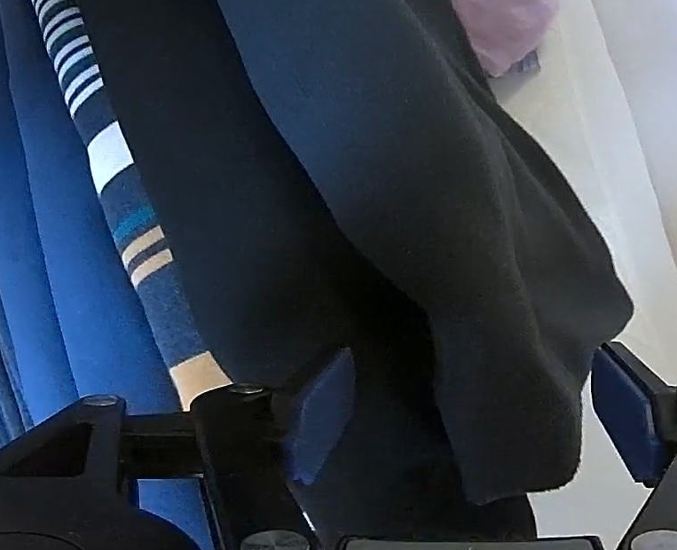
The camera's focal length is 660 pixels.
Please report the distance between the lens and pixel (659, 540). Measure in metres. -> That's 0.057 m.
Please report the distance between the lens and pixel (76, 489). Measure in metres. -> That's 0.072 m.
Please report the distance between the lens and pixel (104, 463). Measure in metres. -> That's 0.080 m.
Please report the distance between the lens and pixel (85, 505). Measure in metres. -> That's 0.069 m.
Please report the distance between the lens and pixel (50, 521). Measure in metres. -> That's 0.066 m.
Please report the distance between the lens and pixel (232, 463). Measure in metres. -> That's 0.080 m.
